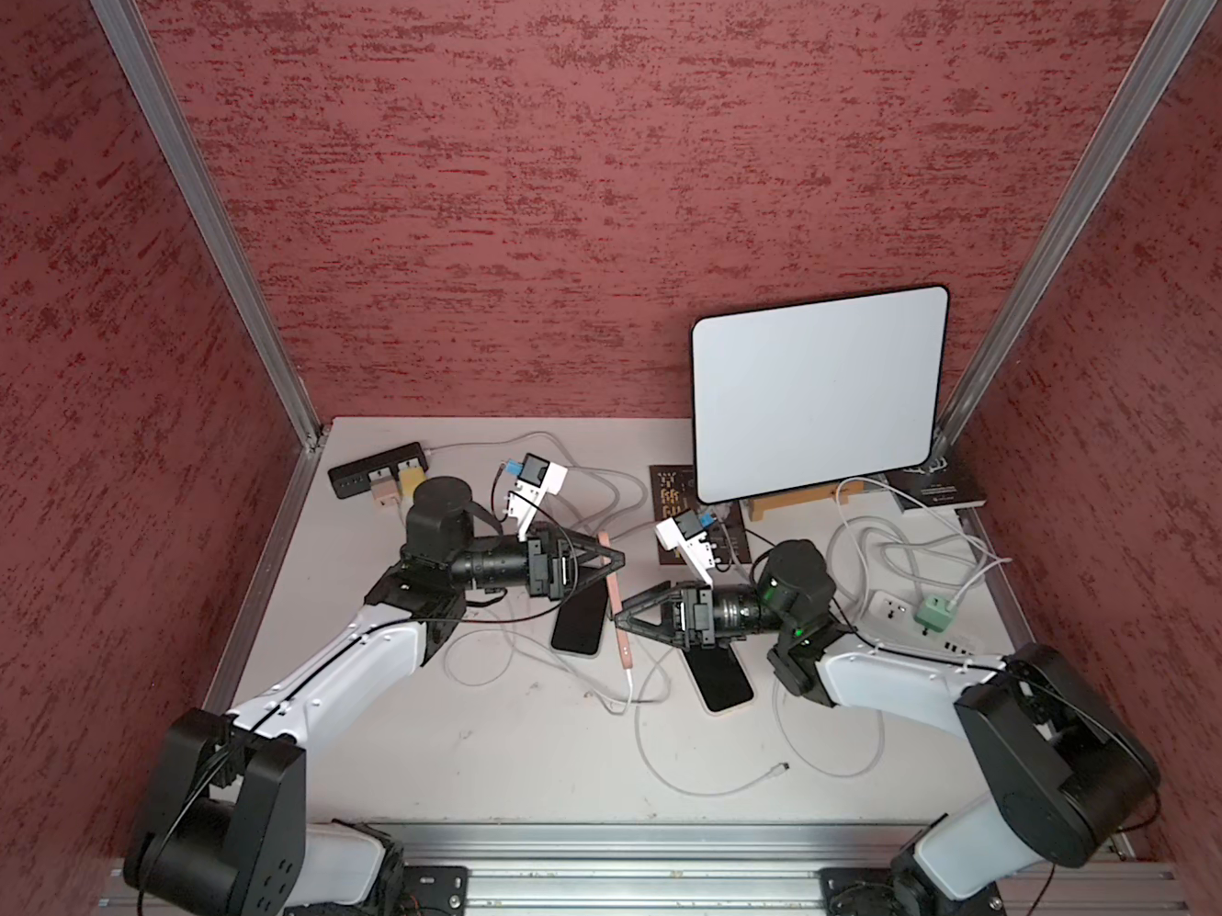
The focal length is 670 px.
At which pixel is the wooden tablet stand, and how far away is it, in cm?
(757, 508), 107.4 cm
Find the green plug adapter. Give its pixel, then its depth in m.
(934, 613), 0.922 m
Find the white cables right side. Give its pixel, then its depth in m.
(878, 524), 1.112 m
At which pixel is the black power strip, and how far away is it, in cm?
(352, 479), 111.5 cm
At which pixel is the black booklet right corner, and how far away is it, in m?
(942, 484), 1.142 m
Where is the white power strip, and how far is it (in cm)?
(884, 614), 96.6 cm
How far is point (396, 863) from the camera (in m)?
0.67
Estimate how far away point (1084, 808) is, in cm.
44.6
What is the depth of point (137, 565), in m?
0.80
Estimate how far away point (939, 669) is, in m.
0.55
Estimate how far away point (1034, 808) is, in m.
0.47
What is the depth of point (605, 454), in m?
1.23
